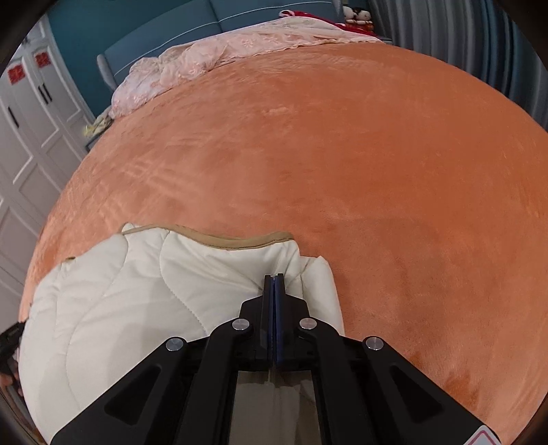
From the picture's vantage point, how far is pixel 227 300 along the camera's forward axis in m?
0.133

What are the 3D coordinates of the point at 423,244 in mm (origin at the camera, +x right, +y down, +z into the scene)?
(106, 10, 125)

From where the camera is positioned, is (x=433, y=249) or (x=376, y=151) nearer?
(x=433, y=249)

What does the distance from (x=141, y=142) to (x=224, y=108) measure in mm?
237

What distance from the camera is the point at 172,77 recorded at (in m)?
0.850

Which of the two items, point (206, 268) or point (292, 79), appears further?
point (292, 79)

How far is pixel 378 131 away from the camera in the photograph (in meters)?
0.212

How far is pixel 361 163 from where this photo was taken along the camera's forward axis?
7.32 inches

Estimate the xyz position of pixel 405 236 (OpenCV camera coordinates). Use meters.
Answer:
(0.093, 0.005, 0.133)

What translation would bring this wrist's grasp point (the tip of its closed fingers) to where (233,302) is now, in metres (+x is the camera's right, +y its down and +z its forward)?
(-0.028, 0.010, 0.002)

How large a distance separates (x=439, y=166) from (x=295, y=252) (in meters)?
0.175

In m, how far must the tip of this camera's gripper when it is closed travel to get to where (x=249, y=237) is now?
0.052

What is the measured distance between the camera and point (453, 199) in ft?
0.450

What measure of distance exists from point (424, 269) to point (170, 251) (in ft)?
0.638

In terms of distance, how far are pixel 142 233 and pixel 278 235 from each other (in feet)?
0.444

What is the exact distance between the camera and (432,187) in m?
0.150

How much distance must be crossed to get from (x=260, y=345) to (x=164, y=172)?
29.5 centimetres

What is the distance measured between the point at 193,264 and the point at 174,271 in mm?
18

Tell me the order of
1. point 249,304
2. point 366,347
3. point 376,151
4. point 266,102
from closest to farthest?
1. point 366,347
2. point 249,304
3. point 376,151
4. point 266,102

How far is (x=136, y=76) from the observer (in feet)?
2.792

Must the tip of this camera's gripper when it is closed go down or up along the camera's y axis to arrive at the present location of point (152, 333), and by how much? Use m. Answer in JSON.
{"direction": "down", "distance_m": 0.039}

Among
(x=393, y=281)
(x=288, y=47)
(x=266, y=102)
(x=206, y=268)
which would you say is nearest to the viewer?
(x=393, y=281)

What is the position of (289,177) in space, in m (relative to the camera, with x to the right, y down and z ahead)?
(0.014, -0.050, 0.197)

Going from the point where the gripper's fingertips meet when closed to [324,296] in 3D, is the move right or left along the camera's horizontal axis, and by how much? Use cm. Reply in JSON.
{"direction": "right", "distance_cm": 2.7}

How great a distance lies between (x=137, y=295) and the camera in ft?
0.473

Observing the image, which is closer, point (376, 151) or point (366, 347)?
point (366, 347)

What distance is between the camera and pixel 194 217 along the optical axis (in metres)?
0.198
